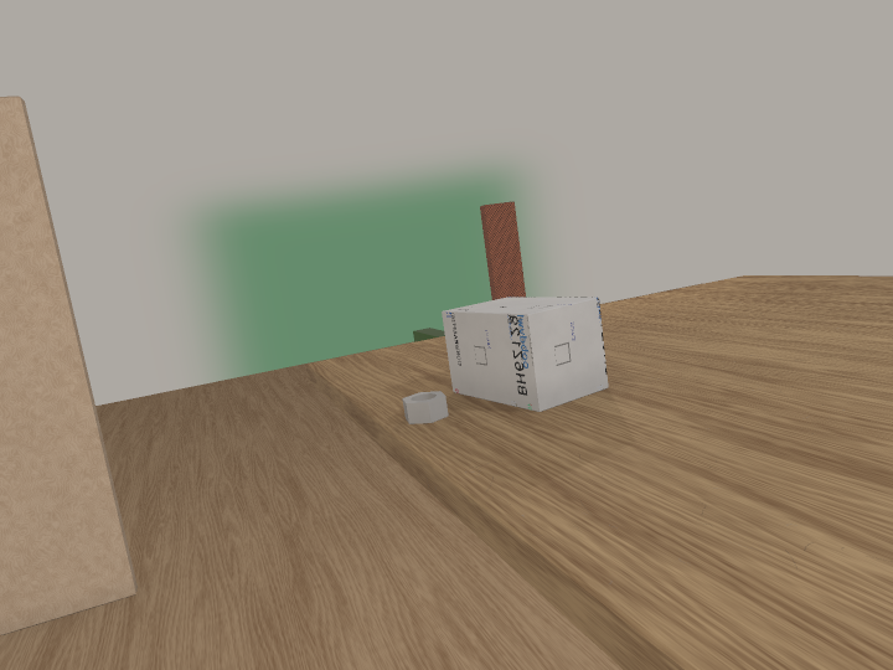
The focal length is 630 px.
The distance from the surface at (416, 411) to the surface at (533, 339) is 13 centimetres.
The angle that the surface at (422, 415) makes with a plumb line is 0°.
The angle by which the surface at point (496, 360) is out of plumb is 0°.
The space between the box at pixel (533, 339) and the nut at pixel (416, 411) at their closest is 5 centimetres.
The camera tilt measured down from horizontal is 9°.
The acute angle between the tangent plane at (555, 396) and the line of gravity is 0°.
